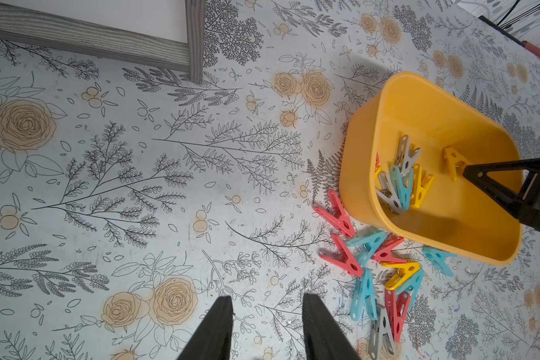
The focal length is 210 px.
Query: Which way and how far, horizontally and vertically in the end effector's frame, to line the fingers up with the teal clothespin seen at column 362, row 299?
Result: right 112 mm, down 125 mm
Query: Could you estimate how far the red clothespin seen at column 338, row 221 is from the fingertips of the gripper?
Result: 160 mm
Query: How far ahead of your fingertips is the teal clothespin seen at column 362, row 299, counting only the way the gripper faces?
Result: 92 mm
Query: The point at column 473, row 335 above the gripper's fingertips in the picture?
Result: no
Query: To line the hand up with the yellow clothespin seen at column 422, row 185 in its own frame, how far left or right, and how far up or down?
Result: right 217 mm, down 40 mm
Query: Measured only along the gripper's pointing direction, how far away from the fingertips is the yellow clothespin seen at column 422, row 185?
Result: 189 mm
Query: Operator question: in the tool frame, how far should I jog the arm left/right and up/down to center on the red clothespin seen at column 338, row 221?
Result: right 84 mm, down 51 mm
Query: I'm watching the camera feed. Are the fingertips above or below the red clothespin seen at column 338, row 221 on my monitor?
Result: below
